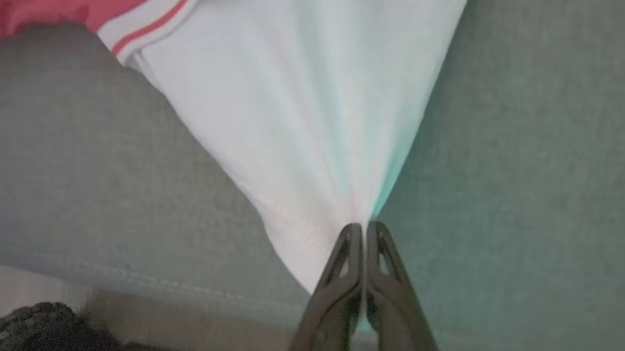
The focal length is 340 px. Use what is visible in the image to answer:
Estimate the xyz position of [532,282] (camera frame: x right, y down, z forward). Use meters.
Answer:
(0.097, 0.048, 0.139)

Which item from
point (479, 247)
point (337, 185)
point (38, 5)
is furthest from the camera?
point (38, 5)

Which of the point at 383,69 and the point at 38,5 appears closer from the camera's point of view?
the point at 383,69

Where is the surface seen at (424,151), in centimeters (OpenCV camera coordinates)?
(5.1, -1.1, 14.9)

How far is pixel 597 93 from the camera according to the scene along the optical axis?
130mm

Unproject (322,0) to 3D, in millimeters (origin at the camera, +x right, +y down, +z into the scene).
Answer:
(4, -66, 128)

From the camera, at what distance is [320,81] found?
0.129 metres

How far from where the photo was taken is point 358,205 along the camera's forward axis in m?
0.116

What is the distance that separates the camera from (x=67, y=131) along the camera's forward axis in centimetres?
19.5

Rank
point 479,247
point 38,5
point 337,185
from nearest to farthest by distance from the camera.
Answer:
point 337,185 < point 479,247 < point 38,5

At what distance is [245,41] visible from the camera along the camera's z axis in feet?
0.455

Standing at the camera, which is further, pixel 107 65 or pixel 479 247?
pixel 107 65

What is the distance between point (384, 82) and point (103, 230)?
0.171 m

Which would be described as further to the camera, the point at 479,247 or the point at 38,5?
the point at 38,5

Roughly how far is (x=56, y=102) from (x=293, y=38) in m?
0.143

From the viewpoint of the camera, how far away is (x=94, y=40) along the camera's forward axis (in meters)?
0.186

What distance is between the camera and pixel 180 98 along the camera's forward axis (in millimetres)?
150

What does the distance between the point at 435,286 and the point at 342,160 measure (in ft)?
0.263

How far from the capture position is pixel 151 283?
0.656ft

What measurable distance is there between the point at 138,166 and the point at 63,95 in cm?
5.7

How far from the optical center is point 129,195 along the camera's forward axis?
0.191 m

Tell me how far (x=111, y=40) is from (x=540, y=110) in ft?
0.610

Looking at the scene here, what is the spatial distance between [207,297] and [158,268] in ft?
0.100
